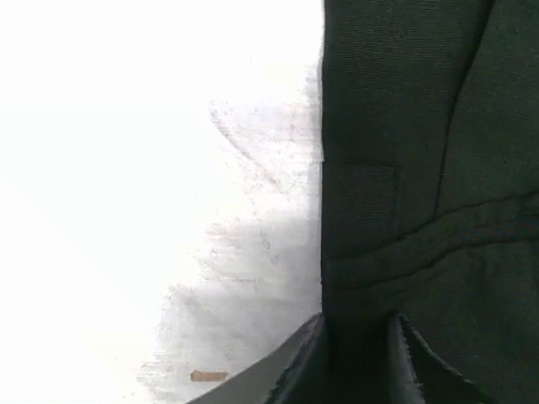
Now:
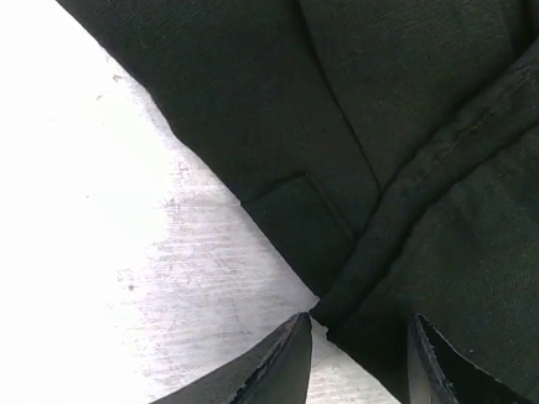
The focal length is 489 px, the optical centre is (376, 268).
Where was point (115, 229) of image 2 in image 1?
out of view
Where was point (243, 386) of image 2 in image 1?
on the gripper
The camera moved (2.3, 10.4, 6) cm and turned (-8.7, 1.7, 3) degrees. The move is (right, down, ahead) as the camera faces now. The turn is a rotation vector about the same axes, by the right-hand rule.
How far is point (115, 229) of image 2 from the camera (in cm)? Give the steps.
In image 1: out of view, so can't triangulate
Estimated depth ≈ 12.6 cm
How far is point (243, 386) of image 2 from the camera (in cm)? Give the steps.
In image 1: it moves with the camera, so can't triangulate
Estimated depth ≈ 8.9 cm
